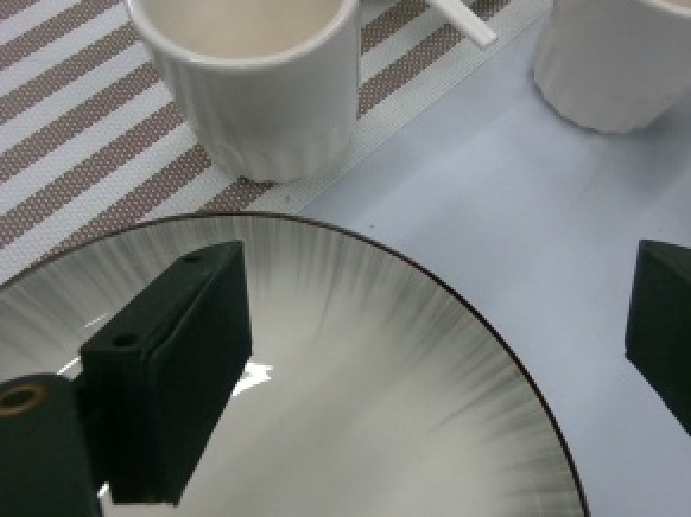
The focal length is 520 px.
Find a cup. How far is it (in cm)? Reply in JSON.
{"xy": [243, 13], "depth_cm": 17.3}
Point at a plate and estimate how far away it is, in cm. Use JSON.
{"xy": [385, 420], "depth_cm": 15.4}
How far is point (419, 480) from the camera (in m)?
0.149
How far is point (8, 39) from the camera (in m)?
0.210
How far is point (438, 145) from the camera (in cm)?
20.6
